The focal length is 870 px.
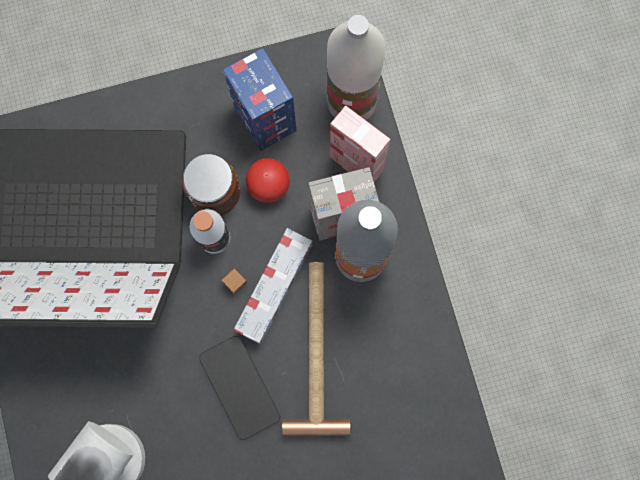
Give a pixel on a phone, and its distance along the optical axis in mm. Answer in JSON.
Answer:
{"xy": [239, 387], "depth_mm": 1435}

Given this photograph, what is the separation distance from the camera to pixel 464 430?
142.7 cm

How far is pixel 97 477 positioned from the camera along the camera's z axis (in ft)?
3.657

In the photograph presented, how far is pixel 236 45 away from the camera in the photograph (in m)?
2.324

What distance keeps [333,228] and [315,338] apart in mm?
185

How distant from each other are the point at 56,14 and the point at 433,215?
115.2 cm

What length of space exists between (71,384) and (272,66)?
623mm

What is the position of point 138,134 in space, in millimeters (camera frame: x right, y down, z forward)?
(-318, -185, 1515)

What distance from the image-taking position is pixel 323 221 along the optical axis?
1.344m

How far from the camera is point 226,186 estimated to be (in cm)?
140.7

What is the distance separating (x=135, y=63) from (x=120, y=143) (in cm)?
87.2

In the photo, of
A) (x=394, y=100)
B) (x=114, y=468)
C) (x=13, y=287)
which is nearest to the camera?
(x=114, y=468)

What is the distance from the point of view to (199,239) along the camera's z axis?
1386 mm

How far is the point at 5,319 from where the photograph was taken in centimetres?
128.1

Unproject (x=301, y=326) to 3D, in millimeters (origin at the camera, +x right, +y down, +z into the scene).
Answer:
(-31, 146, 1462)

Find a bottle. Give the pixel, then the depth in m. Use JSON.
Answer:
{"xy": [354, 67], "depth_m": 1.290}

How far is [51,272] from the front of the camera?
4.690 ft

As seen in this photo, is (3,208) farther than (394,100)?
No

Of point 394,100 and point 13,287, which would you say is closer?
point 13,287
